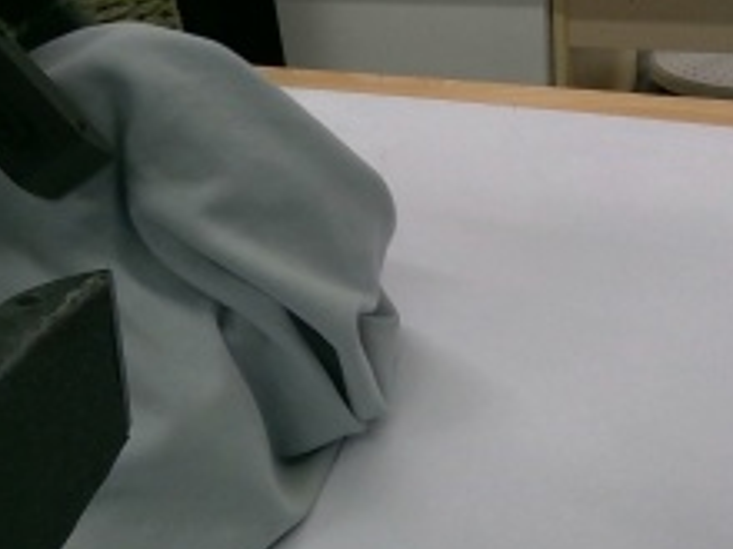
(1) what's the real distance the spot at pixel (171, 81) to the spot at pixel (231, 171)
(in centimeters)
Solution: 3.1 cm.
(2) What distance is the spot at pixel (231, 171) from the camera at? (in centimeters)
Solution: 21.7 cm.
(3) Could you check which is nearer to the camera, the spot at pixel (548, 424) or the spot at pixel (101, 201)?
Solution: The spot at pixel (101, 201).
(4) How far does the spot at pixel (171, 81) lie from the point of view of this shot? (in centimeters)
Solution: 20.9 cm.
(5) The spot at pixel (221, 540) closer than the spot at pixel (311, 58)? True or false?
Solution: True.
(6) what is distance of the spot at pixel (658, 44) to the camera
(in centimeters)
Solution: 144.6 cm.
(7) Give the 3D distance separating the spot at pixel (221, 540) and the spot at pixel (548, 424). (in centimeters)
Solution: 11.2 cm.
